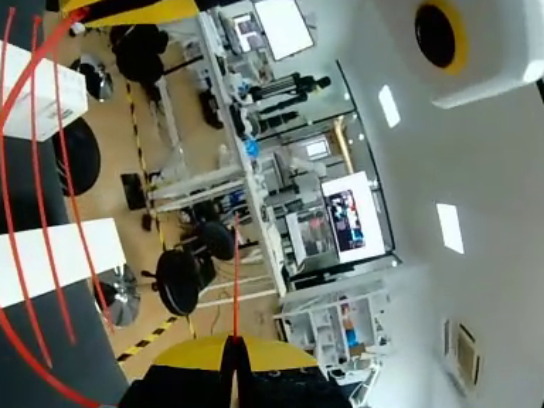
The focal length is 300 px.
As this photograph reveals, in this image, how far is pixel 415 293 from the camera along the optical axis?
4219mm

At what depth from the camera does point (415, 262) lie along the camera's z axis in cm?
435.7

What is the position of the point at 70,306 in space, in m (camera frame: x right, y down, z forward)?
(-0.280, 0.147, 0.333)

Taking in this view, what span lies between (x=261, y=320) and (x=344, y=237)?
2.075 meters

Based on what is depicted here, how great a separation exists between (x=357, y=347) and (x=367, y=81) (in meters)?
4.415

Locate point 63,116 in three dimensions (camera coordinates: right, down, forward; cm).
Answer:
(-27.3, -11.9, 31.4)

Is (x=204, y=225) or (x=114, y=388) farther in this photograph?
(x=204, y=225)

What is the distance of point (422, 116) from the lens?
124.40 inches

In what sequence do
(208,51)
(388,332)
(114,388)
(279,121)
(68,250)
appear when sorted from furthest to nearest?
(279,121)
(388,332)
(208,51)
(114,388)
(68,250)

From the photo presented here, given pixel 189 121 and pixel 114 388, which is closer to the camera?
pixel 114 388

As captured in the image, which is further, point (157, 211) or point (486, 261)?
point (486, 261)

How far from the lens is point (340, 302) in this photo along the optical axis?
414.8 centimetres

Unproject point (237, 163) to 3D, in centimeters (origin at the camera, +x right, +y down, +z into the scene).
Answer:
(-20.5, -24.1, 176.5)

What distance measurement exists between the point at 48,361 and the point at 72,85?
1.086ft

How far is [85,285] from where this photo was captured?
376 millimetres

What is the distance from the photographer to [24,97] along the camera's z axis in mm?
232

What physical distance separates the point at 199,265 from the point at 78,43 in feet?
6.249

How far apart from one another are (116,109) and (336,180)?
65.22 inches

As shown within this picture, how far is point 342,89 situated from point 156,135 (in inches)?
164.77

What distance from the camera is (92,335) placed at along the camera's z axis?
0.355 metres

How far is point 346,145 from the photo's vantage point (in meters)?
5.416

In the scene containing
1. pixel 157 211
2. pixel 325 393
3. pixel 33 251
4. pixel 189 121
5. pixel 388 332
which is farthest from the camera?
pixel 388 332

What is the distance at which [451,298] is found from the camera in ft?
11.208
